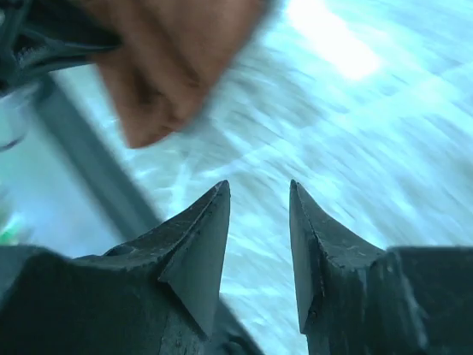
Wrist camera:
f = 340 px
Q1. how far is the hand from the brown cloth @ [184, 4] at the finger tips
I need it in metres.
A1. 0.185

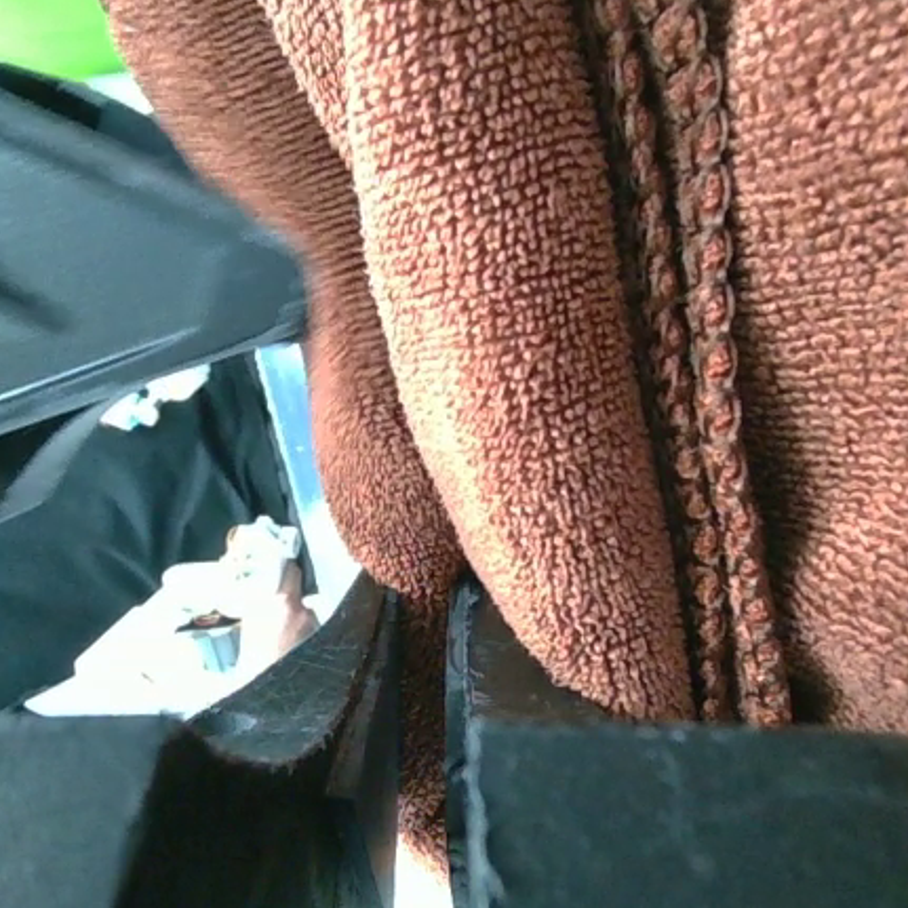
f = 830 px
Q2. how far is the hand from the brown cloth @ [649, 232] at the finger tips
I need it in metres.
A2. 0.080

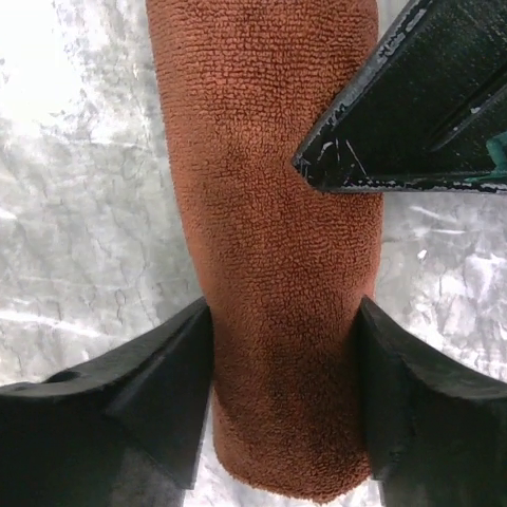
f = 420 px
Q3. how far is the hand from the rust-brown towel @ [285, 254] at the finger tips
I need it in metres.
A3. 0.036

